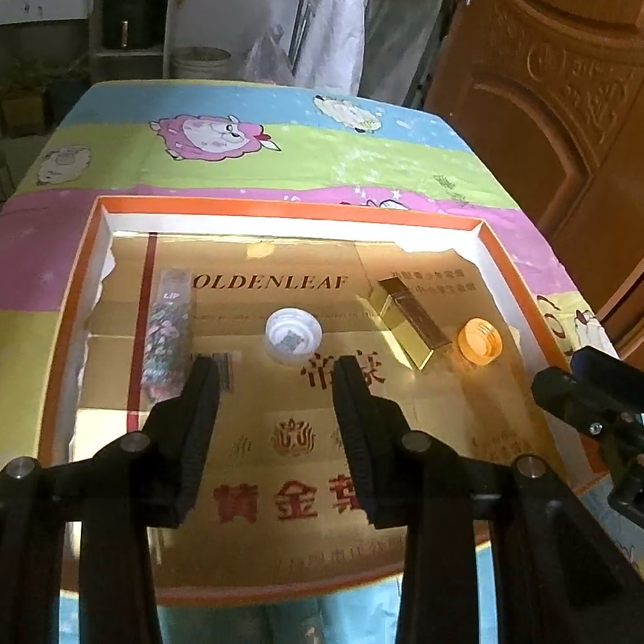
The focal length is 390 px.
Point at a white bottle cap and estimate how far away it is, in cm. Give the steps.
Position in the image: (293, 332)
Edge pixels: (264, 330), (321, 340)
Size in the image = √((321 - 264)² + (340 - 330)²) = 58 px
Real size ≈ 3.1 cm
Distance from the camera = focal length × real size / size in the image = 390 × 3.1 / 58 = 20.8 cm
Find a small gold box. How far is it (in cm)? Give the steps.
Position in the image: (410, 326)
Edge pixels: (391, 332), (422, 307)
Size in the image = √((422 - 391)² + (332 - 307)²) = 40 px
Real size ≈ 2.4 cm
Distance from the camera = focal length × real size / size in the image = 390 × 2.4 / 40 = 23.4 cm
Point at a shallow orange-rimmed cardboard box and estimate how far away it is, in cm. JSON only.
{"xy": [79, 280], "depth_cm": 19.7}
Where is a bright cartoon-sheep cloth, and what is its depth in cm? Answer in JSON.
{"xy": [219, 138], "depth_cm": 37.8}
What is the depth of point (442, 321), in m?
0.25
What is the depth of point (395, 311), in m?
0.23
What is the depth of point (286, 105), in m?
0.47
